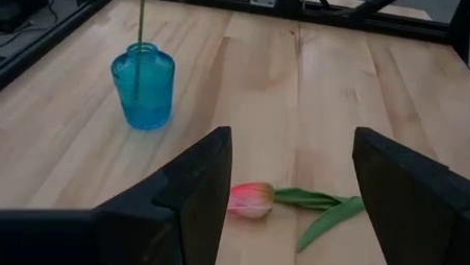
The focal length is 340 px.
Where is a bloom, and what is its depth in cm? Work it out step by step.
Position in the image: (251, 196)
Edge pixels: (248, 217), (254, 182)
Size in the image = sqrt((254 - 248)^2 + (217 - 182)^2) = 36 px
Real size ≈ 3.4 cm
Depth = focal length * real size / size in the image = 340 * 3.4 / 36 = 32.1 cm
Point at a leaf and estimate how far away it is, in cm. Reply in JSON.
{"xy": [351, 208], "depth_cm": 35.6}
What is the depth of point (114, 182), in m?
0.346
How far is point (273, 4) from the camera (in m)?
0.713
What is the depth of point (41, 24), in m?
2.135
